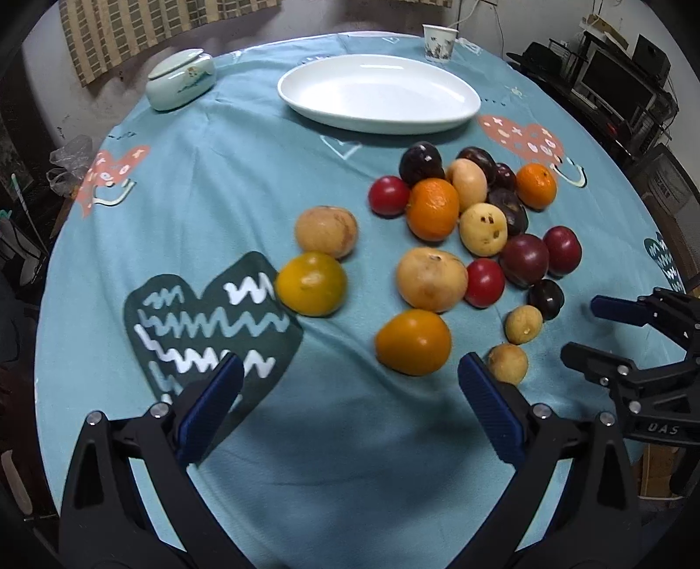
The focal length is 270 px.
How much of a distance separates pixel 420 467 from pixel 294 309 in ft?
0.392

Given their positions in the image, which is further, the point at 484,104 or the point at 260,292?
the point at 484,104

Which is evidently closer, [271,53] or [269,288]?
[269,288]

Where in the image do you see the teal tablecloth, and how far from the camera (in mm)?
(197,184), 221 mm

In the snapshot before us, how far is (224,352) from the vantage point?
153mm

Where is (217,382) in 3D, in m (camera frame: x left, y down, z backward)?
(0.048, 0.038, -0.084)

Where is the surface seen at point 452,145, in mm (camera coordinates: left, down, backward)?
(-110, -143, -248)

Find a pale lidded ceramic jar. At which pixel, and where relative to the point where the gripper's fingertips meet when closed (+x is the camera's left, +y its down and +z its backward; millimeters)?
[181,79], offset (267, -352, -145)

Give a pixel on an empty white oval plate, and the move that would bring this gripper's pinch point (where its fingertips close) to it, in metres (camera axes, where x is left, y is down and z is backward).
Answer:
[378,94], offset (-0.038, -0.278, -0.164)

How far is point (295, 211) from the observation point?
204 mm

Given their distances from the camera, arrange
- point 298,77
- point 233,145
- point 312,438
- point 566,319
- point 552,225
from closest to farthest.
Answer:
1. point 312,438
2. point 566,319
3. point 552,225
4. point 233,145
5. point 298,77

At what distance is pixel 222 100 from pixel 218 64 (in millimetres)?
256

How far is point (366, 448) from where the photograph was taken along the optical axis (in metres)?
0.130

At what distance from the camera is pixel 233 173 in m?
0.227

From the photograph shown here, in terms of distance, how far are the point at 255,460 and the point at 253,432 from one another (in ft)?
0.060

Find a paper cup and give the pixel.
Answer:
(439, 42)

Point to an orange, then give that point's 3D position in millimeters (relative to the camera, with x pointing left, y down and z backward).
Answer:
(414, 342), at (-33, 33, -133)

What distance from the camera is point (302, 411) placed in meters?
0.139

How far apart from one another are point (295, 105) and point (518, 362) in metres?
0.288

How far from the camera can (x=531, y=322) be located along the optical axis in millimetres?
142

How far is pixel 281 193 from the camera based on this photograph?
0.213m

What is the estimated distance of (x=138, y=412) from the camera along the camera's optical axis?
0.126 metres
